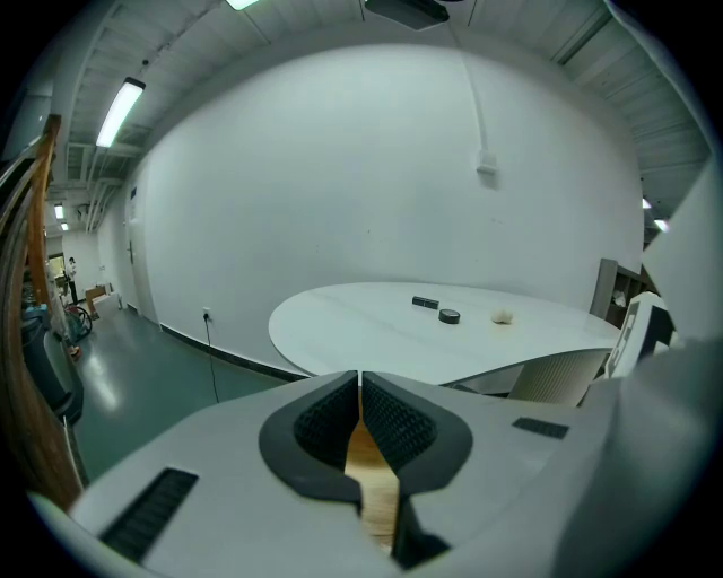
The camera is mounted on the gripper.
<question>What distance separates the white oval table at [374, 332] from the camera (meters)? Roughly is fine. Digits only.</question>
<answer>0.32</answer>
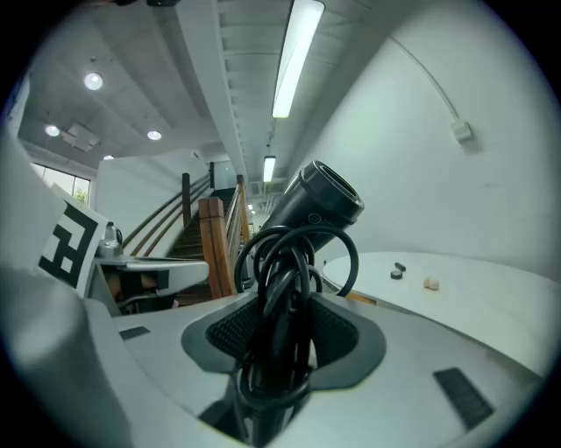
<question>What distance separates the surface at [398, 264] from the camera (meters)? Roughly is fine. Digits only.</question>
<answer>0.47</answer>
